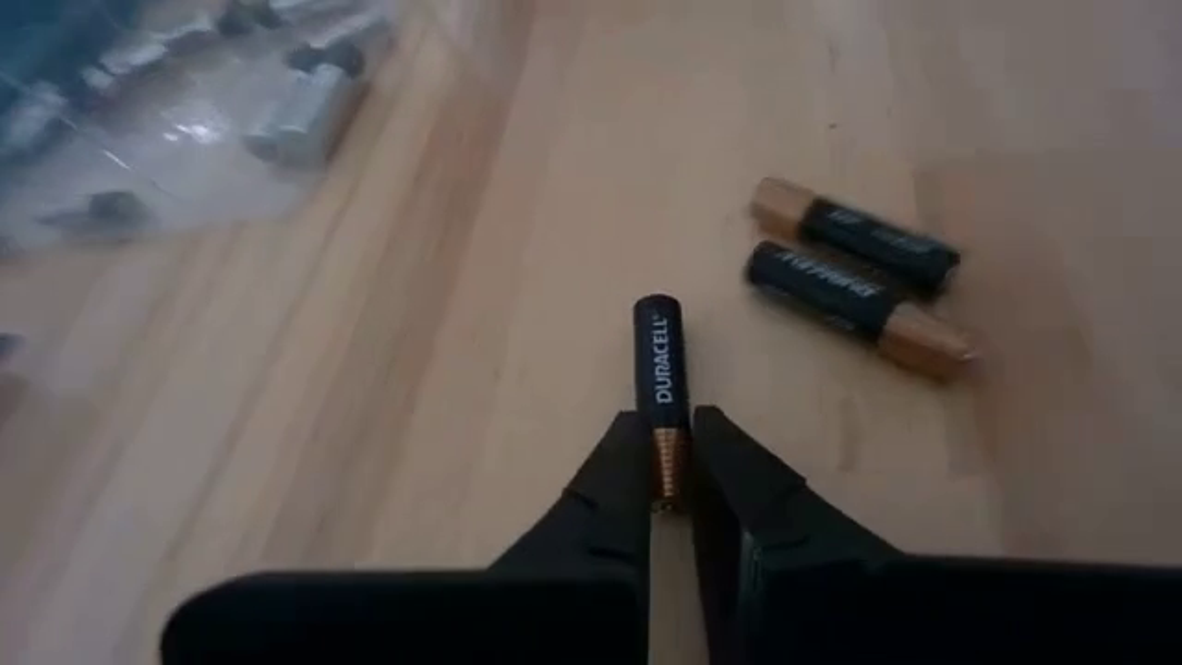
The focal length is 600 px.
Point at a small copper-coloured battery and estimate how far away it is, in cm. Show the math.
Position in the image: (856, 305)
Edges: (754, 252), (964, 364)
Size in pixels = √((964 − 754)² + (364 − 252)²) = 238 px
Actual size ≈ 4.2 cm
Depth = focal length × actual size / size in pixels = 600 × 4.2 / 238 = 10.6 cm
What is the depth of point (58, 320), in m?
0.20
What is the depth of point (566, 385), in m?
0.13
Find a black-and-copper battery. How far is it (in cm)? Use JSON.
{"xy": [662, 386], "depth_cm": 10.8}
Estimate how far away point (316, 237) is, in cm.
18.4
